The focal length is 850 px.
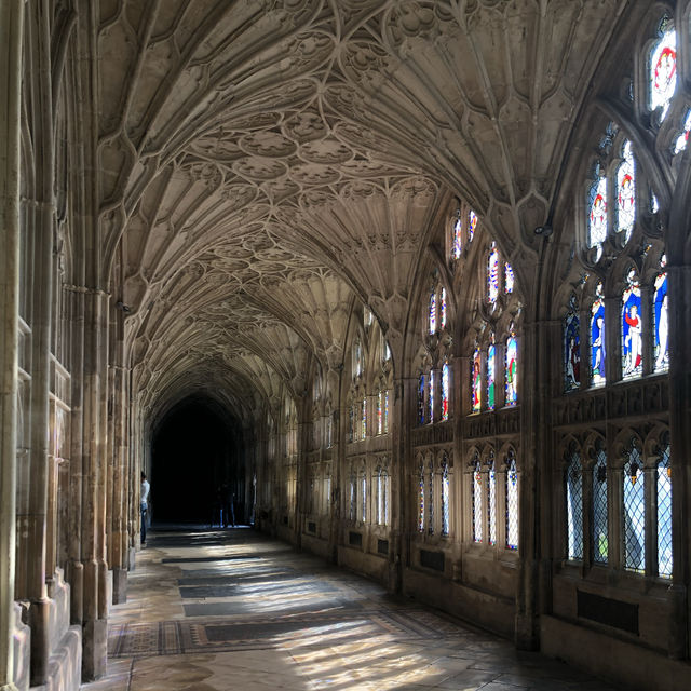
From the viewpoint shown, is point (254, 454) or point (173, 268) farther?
point (254, 454)

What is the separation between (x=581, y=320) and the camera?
11.3 m

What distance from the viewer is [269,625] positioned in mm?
13086

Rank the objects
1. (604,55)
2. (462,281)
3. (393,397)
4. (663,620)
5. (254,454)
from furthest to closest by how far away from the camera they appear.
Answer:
(254,454) > (393,397) > (462,281) > (604,55) > (663,620)

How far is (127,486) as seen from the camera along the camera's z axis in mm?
20359

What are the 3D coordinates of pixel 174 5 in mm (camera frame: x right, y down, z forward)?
(-2036, -4040, 10094)

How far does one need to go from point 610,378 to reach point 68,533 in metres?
6.78

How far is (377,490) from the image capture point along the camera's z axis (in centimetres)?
2066

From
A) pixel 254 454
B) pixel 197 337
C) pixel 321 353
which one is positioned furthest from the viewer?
pixel 254 454

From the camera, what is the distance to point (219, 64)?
11.1 m

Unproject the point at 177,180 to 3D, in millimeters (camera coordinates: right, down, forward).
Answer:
(-3165, -3103, 15992)

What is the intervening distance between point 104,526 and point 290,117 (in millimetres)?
6886

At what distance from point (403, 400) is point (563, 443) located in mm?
6622

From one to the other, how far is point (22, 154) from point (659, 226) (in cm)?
677

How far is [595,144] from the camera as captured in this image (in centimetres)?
1132

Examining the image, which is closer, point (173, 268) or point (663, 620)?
point (663, 620)

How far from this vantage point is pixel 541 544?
11.6 meters

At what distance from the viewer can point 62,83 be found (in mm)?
9406

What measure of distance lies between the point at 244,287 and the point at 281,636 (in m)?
13.2

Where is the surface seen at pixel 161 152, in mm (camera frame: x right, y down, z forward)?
(-2548, -2667, 11742)

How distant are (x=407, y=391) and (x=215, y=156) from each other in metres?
6.30

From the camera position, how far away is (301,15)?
1073 centimetres

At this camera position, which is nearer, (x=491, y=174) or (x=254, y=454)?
(x=491, y=174)
